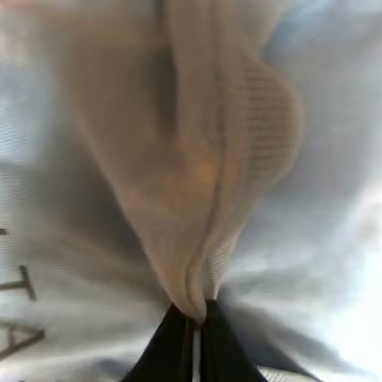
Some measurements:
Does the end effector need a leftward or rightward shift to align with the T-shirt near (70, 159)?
left
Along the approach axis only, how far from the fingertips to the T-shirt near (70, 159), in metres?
0.005 m
